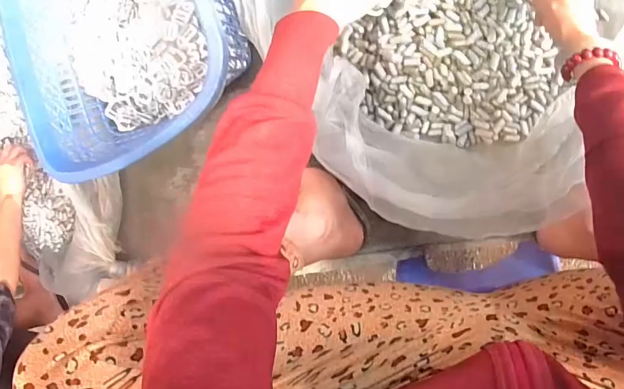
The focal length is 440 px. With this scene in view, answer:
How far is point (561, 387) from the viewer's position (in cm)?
18.7

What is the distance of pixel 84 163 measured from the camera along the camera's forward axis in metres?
0.557

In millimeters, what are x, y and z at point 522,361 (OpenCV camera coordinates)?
(119, 91, 213)

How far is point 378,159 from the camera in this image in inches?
18.63

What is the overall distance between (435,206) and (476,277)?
0.363ft

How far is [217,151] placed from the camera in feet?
1.069

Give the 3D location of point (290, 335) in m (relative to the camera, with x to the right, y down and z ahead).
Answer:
(-0.020, 0.121, 0.365)

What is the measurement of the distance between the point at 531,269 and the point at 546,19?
0.940 feet

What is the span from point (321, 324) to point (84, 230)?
0.519 meters

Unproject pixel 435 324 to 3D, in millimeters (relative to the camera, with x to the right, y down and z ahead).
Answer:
(113, 117, 376)

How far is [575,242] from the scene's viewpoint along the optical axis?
1.315 ft

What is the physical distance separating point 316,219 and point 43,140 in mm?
412

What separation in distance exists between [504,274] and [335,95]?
0.287 metres

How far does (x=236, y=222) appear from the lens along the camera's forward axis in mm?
293

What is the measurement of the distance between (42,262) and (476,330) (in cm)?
90.9

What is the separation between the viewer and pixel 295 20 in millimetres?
336

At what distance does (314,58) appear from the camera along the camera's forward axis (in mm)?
341

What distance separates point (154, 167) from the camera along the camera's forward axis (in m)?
0.721
